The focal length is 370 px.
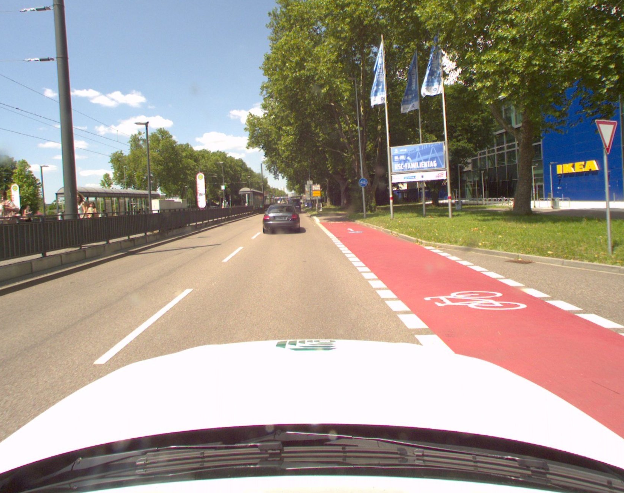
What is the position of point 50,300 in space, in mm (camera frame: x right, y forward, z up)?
(-4349, 6091, -865)

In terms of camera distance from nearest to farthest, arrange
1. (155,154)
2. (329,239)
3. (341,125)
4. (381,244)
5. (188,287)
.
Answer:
(188,287), (381,244), (329,239), (341,125), (155,154)

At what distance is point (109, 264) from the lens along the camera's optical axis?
951 cm

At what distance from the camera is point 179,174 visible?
77581 mm

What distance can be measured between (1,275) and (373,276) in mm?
7230

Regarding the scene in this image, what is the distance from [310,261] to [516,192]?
16.4m

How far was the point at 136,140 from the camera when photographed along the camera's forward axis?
239 feet

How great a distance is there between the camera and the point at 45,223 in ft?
27.7

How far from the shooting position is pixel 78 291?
653 cm

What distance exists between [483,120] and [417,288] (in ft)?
146

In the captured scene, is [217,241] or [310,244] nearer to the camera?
[310,244]

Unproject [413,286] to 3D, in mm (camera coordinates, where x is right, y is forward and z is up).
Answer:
(1777, 6619, -668)

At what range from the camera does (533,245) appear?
9732 millimetres

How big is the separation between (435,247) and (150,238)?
1040 cm

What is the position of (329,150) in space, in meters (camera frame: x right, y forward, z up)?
(1.94, 40.30, 10.70)

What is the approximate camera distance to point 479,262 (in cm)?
868

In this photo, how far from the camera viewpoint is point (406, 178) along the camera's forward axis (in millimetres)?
21406

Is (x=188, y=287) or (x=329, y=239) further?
(x=329, y=239)

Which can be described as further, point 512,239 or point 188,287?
point 512,239

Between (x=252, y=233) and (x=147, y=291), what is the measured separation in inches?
474

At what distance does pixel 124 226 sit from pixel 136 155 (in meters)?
65.9

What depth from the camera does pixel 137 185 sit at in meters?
73.8

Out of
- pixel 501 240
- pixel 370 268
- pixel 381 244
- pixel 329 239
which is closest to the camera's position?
pixel 370 268
